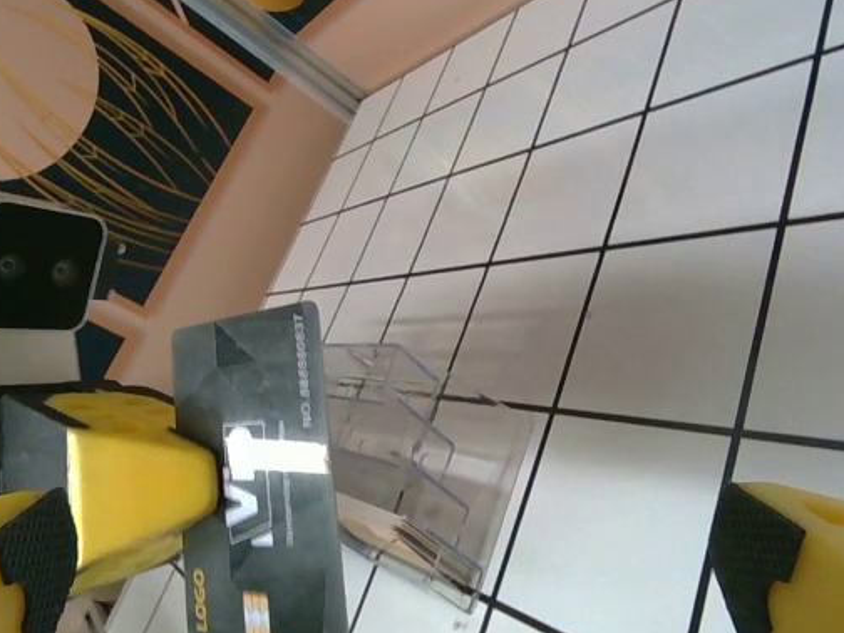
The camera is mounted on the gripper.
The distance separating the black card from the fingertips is 8.1 centimeters.
